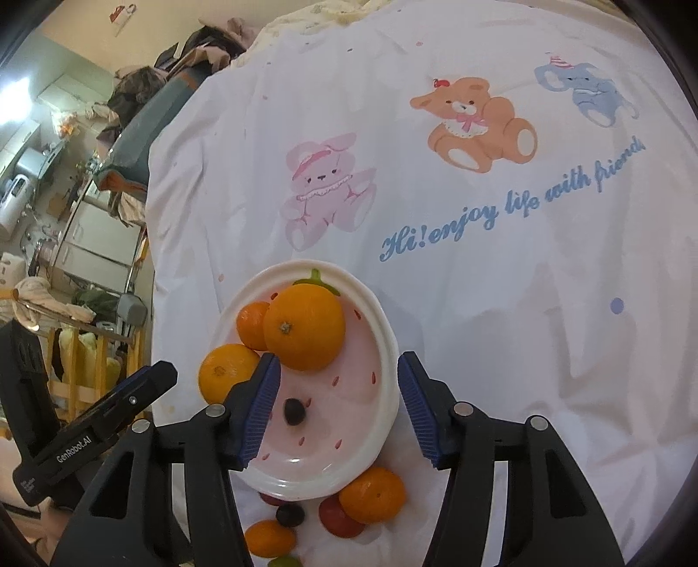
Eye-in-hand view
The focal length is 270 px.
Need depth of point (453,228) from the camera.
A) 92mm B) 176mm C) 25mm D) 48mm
B) 176mm
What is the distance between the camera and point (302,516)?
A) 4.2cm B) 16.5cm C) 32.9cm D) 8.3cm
B) 16.5cm
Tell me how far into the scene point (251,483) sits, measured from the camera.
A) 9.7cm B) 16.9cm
B) 16.9cm
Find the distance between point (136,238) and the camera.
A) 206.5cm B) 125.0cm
A) 206.5cm
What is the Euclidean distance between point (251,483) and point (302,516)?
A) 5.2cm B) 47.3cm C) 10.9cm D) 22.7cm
A) 5.2cm
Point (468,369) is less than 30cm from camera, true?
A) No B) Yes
B) Yes
